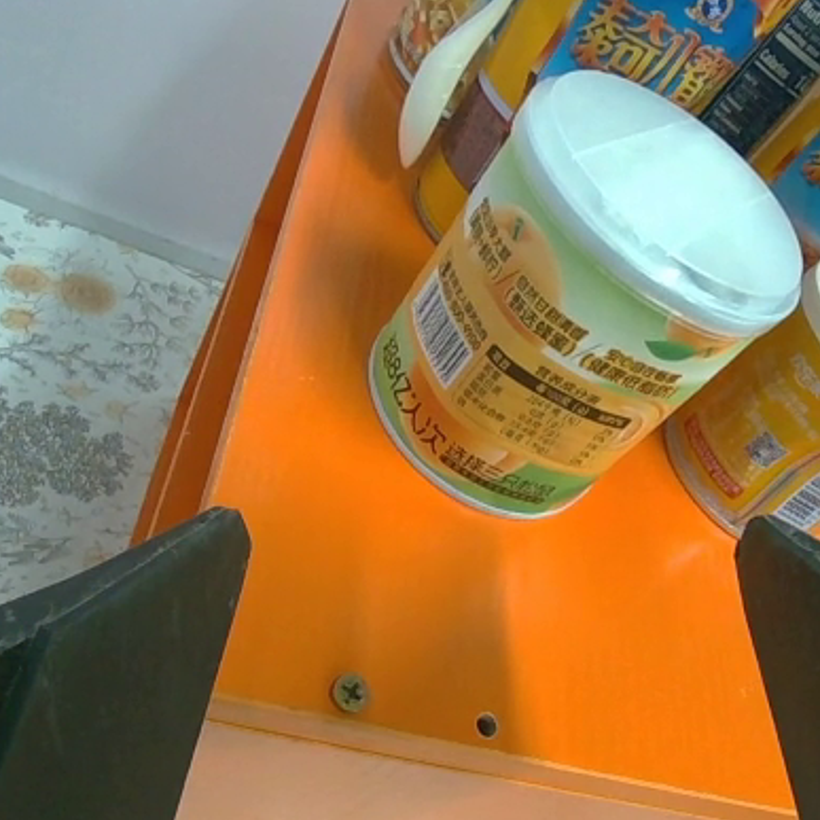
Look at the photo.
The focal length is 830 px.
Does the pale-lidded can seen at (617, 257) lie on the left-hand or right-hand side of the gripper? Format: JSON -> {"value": "right"}
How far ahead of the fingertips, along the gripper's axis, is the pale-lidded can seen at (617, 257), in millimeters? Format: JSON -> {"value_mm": 44}
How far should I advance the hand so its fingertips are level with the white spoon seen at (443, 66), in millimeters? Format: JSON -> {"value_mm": 159}
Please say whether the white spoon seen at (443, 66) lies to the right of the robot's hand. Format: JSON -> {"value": false}
